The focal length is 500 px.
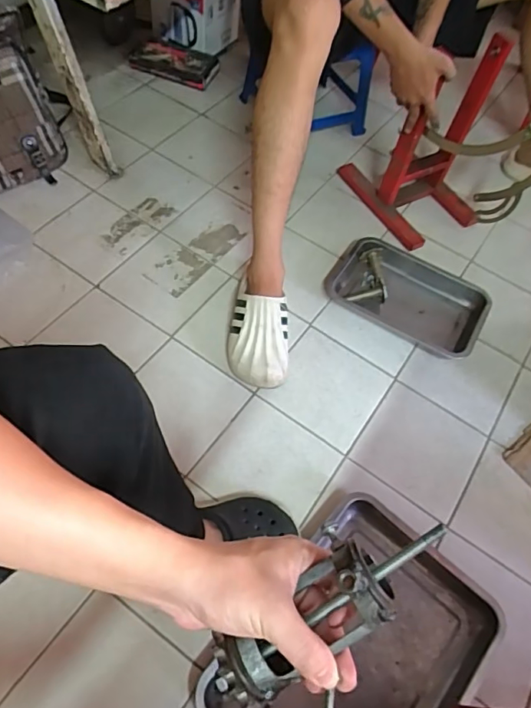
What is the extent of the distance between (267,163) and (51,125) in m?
0.569

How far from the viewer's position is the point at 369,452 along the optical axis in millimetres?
878

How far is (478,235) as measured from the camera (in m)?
1.131

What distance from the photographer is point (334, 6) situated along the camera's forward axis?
2.304ft

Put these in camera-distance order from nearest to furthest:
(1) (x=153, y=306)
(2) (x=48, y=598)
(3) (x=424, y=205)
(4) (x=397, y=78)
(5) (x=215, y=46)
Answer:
(2) (x=48, y=598) < (4) (x=397, y=78) < (1) (x=153, y=306) < (3) (x=424, y=205) < (5) (x=215, y=46)

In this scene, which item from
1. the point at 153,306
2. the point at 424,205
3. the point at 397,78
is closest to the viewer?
the point at 397,78

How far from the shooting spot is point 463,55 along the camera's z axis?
1.058 meters

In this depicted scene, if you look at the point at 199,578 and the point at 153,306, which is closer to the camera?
the point at 199,578

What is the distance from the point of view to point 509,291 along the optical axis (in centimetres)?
106.6

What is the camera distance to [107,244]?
1054 mm

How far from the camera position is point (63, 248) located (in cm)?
103.4

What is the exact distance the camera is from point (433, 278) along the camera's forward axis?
1.070m

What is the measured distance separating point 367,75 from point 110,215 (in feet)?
2.272

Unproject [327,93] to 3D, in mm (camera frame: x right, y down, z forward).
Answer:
(164, -697, 1347)

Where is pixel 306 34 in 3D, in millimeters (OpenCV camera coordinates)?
(58, -451, 712)

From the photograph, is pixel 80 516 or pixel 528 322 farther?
pixel 528 322

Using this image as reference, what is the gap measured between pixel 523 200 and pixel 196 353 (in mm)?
846

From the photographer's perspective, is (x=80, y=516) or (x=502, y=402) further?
(x=502, y=402)

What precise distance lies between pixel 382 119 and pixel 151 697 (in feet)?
4.439

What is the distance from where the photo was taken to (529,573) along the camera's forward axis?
0.789 metres

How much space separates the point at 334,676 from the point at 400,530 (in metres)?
0.536

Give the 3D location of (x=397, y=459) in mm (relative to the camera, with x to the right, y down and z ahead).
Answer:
(229, 184, 873)

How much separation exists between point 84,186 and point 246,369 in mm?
606
